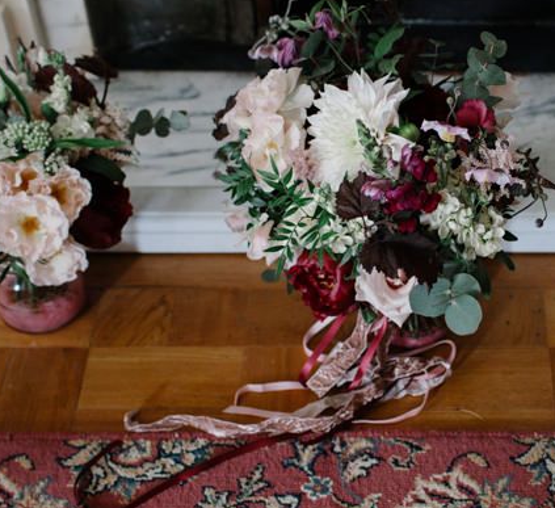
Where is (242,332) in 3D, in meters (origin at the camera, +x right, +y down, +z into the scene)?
(-0.06, 0.12, 1.74)

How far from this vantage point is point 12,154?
1.45 metres

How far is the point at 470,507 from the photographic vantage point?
58.9 inches

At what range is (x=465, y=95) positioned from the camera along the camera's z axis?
1.37 metres

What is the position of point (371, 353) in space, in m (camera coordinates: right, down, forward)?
(0.14, 0.15, 1.60)

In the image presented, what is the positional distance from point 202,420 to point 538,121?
2.78ft

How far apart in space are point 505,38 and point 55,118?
3.22 ft

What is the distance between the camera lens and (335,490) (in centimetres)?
153

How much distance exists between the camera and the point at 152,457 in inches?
62.2

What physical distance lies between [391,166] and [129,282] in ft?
2.18

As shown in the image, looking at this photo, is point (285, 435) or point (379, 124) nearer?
point (379, 124)

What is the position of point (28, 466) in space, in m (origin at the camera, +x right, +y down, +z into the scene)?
(-0.36, 0.30, 1.57)

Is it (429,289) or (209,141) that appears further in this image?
(209,141)

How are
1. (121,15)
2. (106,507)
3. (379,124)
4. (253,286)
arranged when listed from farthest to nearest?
(121,15) → (253,286) → (106,507) → (379,124)

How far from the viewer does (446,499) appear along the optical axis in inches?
59.3

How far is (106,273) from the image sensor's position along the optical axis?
184cm

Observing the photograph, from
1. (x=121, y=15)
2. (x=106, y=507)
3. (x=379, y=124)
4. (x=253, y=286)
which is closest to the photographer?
(x=379, y=124)

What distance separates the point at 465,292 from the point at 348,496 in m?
0.33

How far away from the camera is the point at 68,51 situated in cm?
212

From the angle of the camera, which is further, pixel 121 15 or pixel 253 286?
pixel 121 15

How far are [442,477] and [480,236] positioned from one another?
14.6 inches

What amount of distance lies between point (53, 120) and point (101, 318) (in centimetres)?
39

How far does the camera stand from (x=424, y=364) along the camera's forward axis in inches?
64.4
